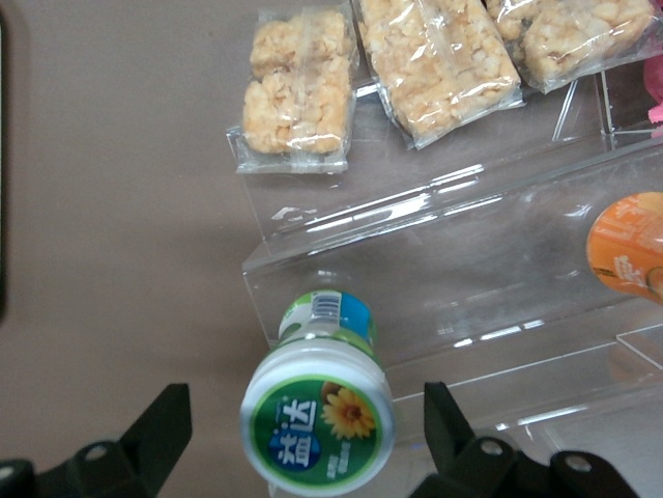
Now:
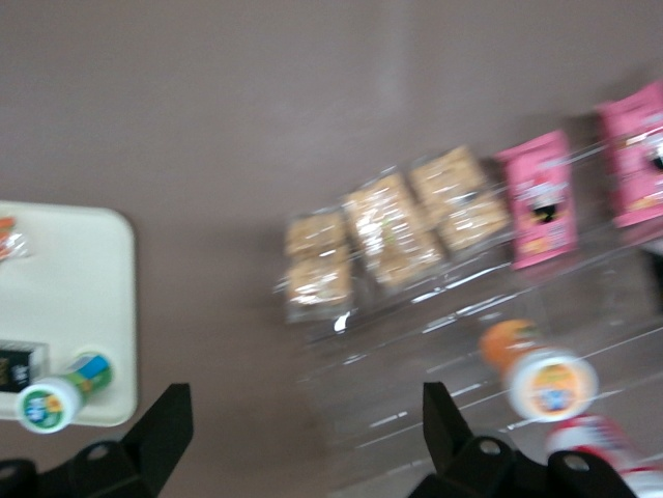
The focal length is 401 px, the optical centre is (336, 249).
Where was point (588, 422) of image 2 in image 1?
out of view
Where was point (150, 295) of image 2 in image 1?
[32, 132]
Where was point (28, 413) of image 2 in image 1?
out of view
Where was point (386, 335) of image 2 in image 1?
[400, 239]
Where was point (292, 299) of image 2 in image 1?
[249, 133]
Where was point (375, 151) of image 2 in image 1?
out of view
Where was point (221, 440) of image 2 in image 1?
[129, 377]
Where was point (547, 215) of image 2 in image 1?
out of view
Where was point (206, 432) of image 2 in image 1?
[108, 361]
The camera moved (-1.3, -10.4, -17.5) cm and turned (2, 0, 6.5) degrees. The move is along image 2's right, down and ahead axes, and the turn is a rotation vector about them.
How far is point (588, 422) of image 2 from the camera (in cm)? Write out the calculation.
Same point in image 1: out of view, so can't triangulate
Estimated depth ≈ 31.1 cm
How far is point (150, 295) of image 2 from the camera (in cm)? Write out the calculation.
Same point in image 1: (32, 132)
Lens distortion: small
Without the rotation = (32, 132) rotated by (-2, 0, -6.5) degrees = (24, 182)
Disparity in x = 24 − 150 = -126 px
Pixels from centre = 24 − 336 = -312 px
Depth = (focal length × move right − pixels from centre × move ahead) / disparity = (401 × (-1.3) − (-312) × (-17.5)) / (-126) = (-521.3 − 5460) / (-126) = -5981.3 / (-126) = 47.5 cm
